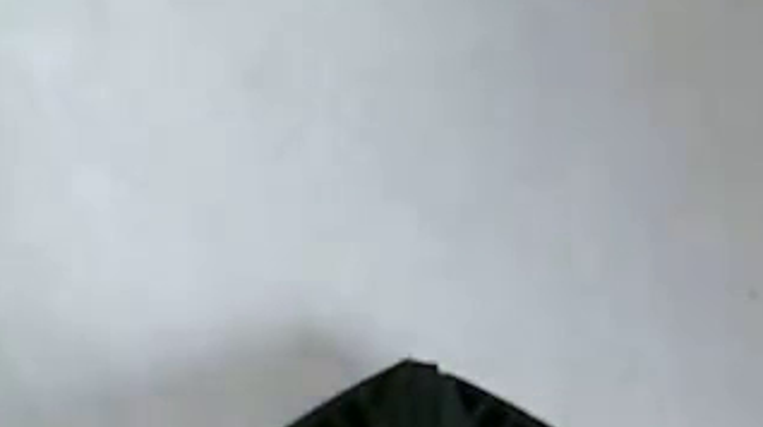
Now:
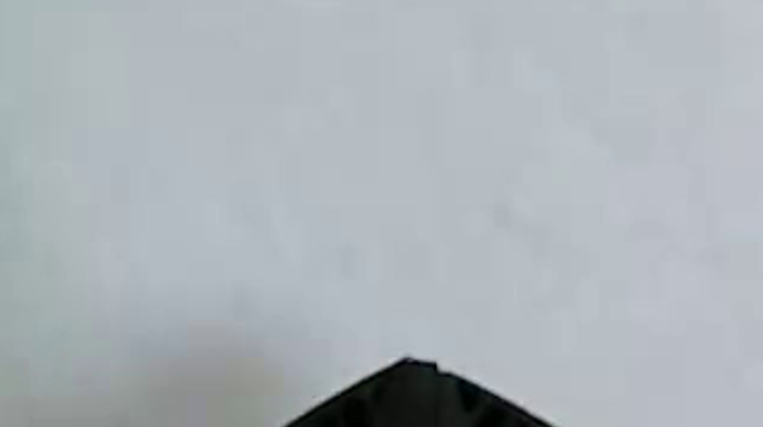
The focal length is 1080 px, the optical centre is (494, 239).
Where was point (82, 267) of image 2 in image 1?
out of view
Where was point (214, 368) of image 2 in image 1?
out of view
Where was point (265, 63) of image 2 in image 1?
out of view
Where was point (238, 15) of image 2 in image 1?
out of view
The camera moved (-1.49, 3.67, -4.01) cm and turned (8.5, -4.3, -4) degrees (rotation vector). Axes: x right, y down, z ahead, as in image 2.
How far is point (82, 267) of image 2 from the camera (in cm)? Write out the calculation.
Same point in image 1: out of view, so can't triangulate
Depth ≈ 18.6 cm
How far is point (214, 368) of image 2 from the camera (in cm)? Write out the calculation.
Same point in image 1: out of view, so can't triangulate
Depth ≈ 17.9 cm
